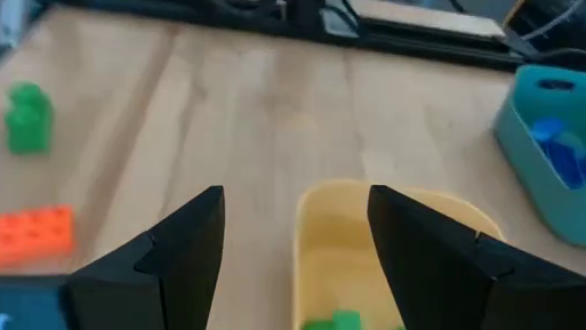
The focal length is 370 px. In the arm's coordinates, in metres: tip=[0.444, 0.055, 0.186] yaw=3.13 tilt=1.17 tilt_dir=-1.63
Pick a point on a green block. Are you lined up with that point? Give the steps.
Green block: at (29, 117)
Where the gripper would land if lowered straight down: below the image
Gap right in the image: about -0.198 m
Gap up in the image: about 0.176 m
Image right, in the arm's axes = (cos(yaw), sin(yaw)) = (cos(3.13), sin(3.13)) = (-1.000, 0.012)
Image up, in the arm's axes = (-sin(yaw), cos(yaw)) = (-0.012, -1.000)
Move = gap right * image right + gap up * image up = -0.198 * (-1.000, 0.012) + 0.176 * (-0.012, -1.000) = (0.196, -0.178) m
Goal = tip + move = (0.444, 0.055) + (0.196, -0.178) = (0.640, -0.123) m
Length of the move = sqrt(0.196^2 + (-0.178)^2) = 0.265 m
Lined up (within 0.02 m)? 0.265 >= 0.02, so no
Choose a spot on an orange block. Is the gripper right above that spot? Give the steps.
Orange block: at (21, 236)
Where the gripper would land if lowered straight down: below the image
Gap right in the image: about -0.165 m
Gap up in the image: about 0.072 m
Image right, in the arm's axes = (cos(yaw), sin(yaw)) = (cos(3.13), sin(3.13)) = (-1.000, 0.012)
Image up, in the arm's axes = (-sin(yaw), cos(yaw)) = (-0.012, -1.000)
Move = gap right * image right + gap up * image up = -0.165 * (-1.000, 0.012) + 0.072 * (-0.012, -1.000) = (0.164, -0.074) m
Goal = tip + move = (0.444, 0.055) + (0.164, -0.074) = (0.608, -0.019) m
Length of the move = sqrt(0.164^2 + (-0.074)^2) = 0.180 m
Lined up (within 0.02 m)? 0.180 >= 0.02, so no
